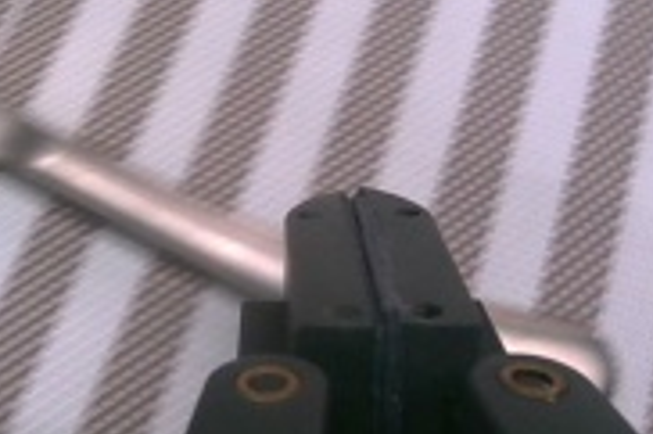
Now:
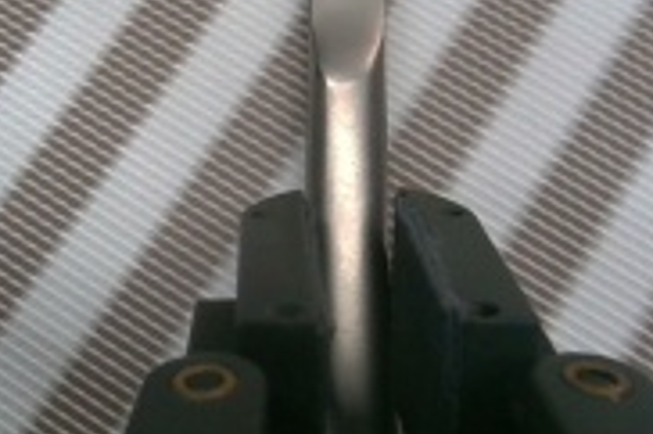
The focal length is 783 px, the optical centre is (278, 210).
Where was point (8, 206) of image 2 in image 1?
out of view
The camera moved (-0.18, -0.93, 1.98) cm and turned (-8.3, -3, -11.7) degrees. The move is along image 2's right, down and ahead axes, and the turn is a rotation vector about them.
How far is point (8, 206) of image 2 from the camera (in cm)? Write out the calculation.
Match in image 1: out of view, so can't triangulate
Estimated depth ~ 11.8 cm
